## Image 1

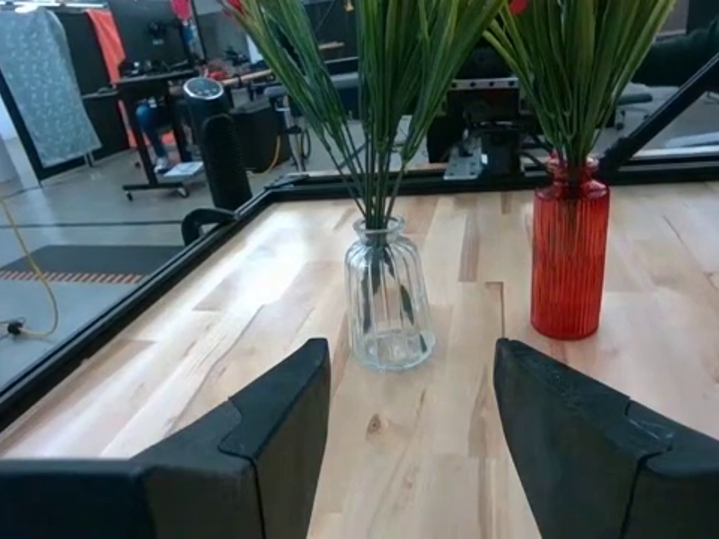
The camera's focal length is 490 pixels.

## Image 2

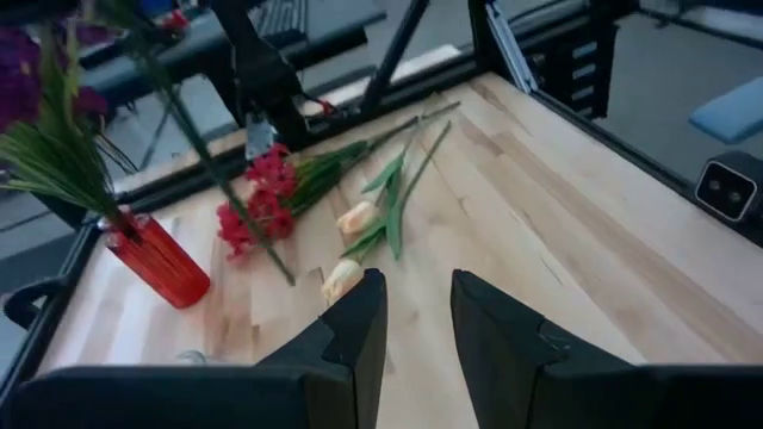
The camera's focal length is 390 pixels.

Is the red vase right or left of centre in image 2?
left

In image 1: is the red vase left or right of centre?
right

